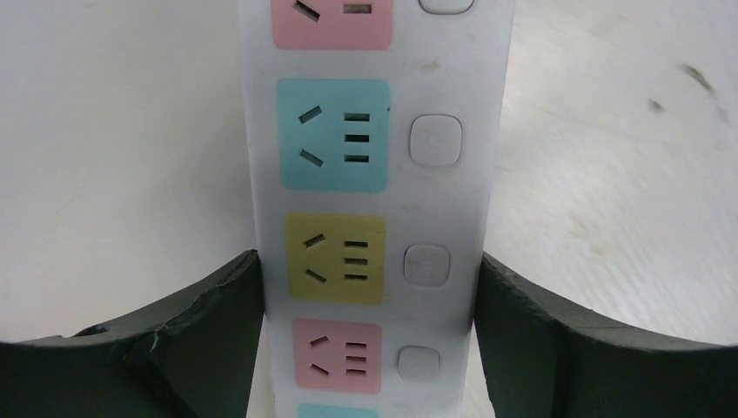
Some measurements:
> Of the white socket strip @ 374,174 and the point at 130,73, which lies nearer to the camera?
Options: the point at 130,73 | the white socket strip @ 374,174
the white socket strip @ 374,174
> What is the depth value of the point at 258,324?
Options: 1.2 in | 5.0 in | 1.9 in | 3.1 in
5.0 in
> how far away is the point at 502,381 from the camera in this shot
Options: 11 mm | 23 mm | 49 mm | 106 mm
106 mm
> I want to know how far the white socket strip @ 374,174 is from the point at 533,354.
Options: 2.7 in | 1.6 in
2.7 in
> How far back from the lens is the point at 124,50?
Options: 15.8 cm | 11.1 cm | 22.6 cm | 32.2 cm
15.8 cm
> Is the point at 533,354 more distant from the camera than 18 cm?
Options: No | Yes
No
